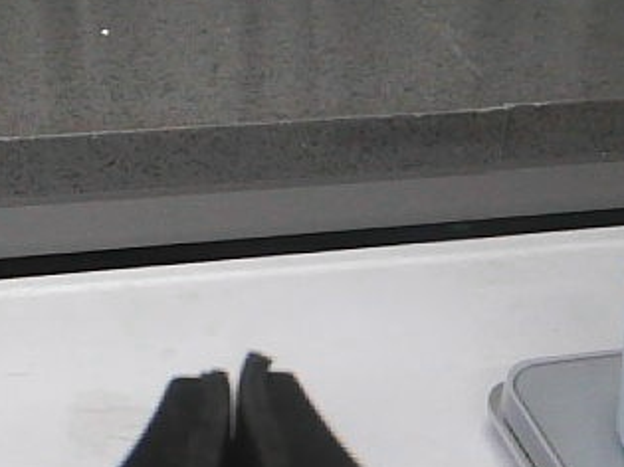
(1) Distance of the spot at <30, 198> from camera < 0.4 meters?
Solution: no
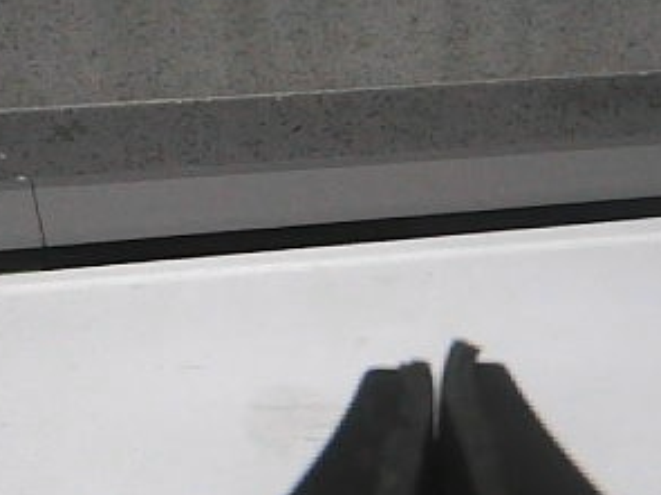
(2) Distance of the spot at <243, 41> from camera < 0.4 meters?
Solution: no
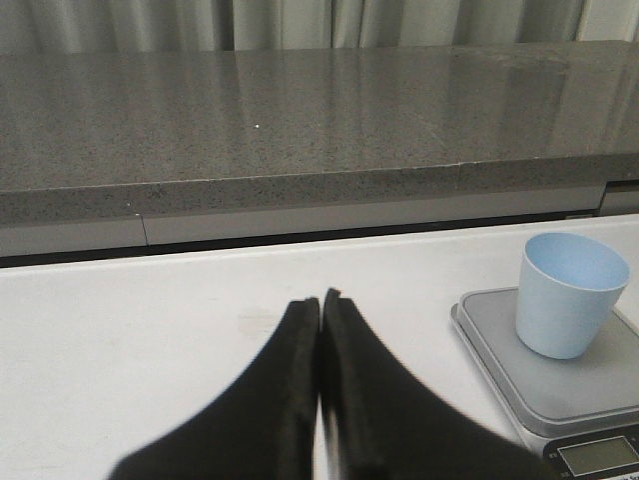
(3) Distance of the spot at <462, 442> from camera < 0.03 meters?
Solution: no
